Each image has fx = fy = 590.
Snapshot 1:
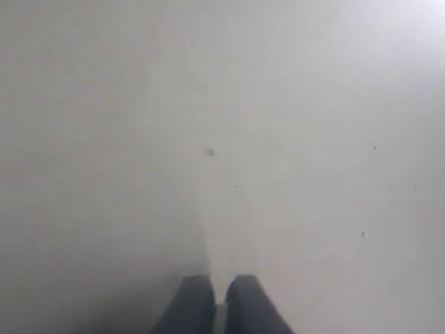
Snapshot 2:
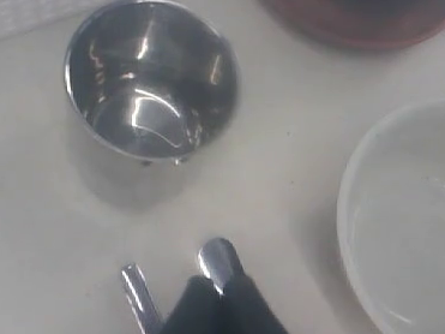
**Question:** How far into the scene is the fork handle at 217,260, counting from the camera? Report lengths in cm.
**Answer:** 29.1

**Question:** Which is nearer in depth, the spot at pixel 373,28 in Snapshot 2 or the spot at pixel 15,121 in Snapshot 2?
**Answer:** spot at pixel 15,121 in Snapshot 2

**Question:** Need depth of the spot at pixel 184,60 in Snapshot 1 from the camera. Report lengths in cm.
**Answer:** 14.5

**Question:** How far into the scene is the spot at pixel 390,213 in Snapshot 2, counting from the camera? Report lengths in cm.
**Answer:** 31.4

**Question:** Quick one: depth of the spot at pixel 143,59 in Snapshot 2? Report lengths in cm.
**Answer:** 28.2

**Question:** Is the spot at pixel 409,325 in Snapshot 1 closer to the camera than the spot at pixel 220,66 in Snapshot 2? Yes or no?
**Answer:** Yes

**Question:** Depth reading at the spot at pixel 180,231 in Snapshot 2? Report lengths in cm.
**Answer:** 29.3

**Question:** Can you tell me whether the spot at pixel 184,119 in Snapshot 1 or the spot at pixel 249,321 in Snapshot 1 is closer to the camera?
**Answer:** spot at pixel 249,321 in Snapshot 1

